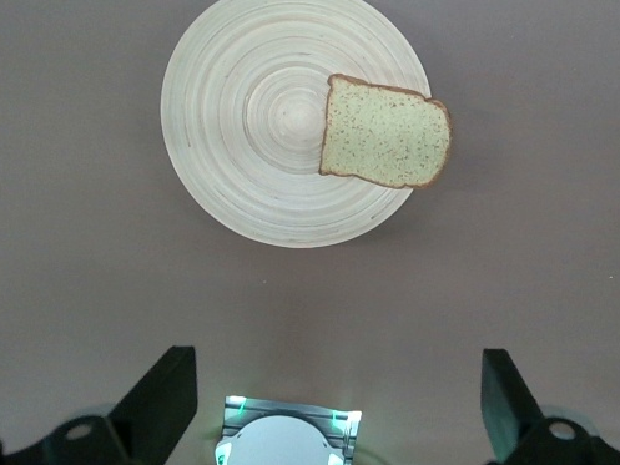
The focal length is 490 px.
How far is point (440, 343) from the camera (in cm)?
67.0
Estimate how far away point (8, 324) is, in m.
0.646
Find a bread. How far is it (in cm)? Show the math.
Location: (388, 132)
Opposite edges: (326, 123), (450, 147)
Span in pixels = √((450 - 326)² + (147 - 123)²) = 126 px
True span ≈ 14.0 cm
Distance = focal length × true span / span in pixels = 490 × 14.0 / 126 = 54.4 cm
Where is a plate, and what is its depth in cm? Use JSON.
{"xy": [250, 69], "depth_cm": 53.7}
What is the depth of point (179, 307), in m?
0.645
